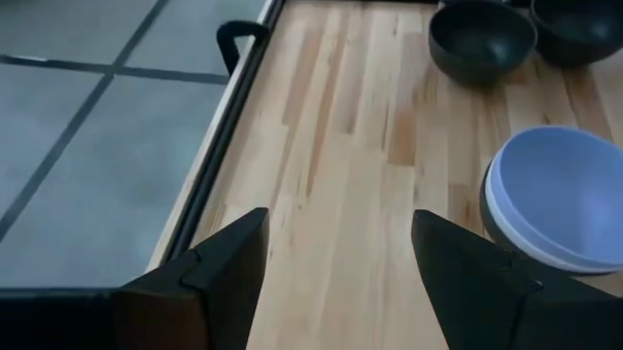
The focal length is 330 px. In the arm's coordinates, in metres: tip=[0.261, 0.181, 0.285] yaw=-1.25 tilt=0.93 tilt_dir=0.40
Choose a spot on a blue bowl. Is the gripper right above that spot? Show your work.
Blue bowl: at (566, 180)
Going straight down, the gripper lands at: (356, 335)
Error right in the picture ≈ 0.250 m
Error up in the picture ≈ 0.150 m
Picture right, in the arm's axes = (cos(yaw), sin(yaw)) = (cos(-1.25), sin(-1.25)) = (0.315, -0.949)
Picture up, in the arm's axes = (-sin(yaw), cos(yaw)) = (0.949, 0.315)
Move = error right × picture right + error up × picture up = 0.250 × (0.315, -0.949) + 0.150 × (0.949, 0.315) = (0.221, -0.190) m
New position = tip + move = (0.261, 0.181) + (0.221, -0.190) = (0.482, -0.009) m
Distance to move = √(0.221² + (-0.190)²) = 0.291 m
Lined up (within 0.02 m)? 0.291 ≥ 0.02, so no
